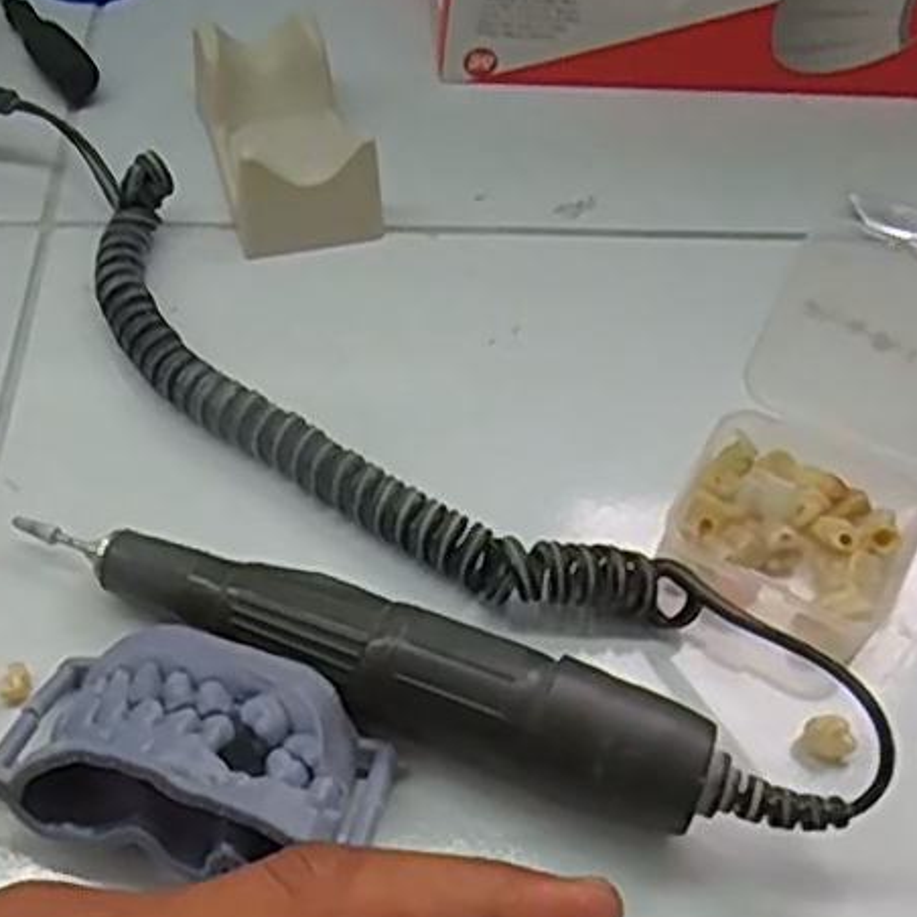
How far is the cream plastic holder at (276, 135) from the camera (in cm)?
39.4
